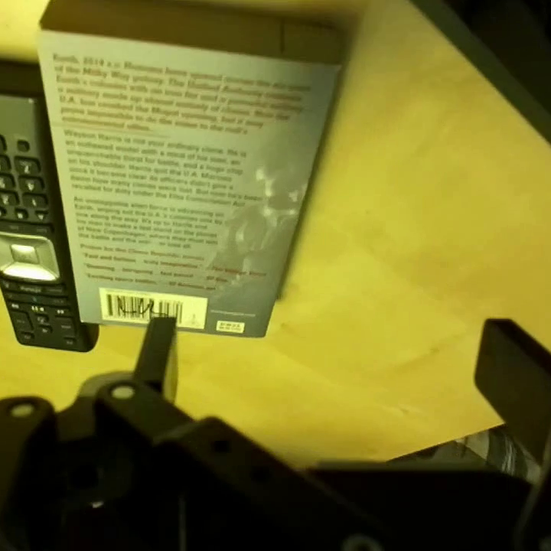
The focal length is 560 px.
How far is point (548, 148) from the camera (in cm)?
24.5
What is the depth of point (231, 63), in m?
0.202
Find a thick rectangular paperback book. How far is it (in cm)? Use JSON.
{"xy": [188, 85], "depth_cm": 21.0}
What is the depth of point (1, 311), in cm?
37.5
